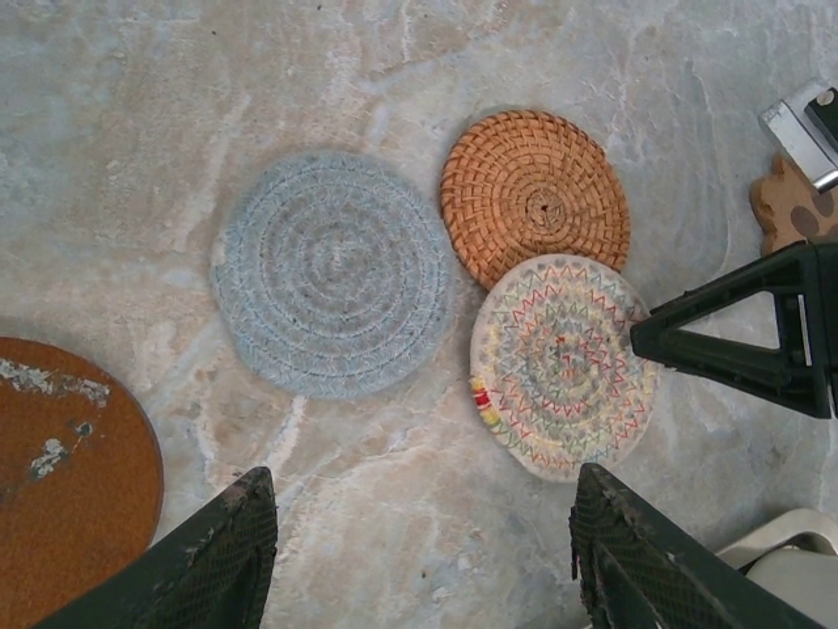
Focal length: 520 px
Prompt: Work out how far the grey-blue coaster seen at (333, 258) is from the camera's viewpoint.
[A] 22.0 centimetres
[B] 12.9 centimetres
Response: [A] 22.0 centimetres

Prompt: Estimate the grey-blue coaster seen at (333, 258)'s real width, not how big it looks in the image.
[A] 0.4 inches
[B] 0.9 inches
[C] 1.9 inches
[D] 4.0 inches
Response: [D] 4.0 inches

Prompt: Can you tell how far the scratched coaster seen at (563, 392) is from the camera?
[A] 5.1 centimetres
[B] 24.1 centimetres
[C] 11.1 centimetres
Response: [B] 24.1 centimetres

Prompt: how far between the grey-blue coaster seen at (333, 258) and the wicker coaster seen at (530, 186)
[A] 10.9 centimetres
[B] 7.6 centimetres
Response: [A] 10.9 centimetres

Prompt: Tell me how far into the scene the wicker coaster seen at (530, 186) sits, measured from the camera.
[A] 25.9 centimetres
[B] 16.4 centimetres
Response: [A] 25.9 centimetres

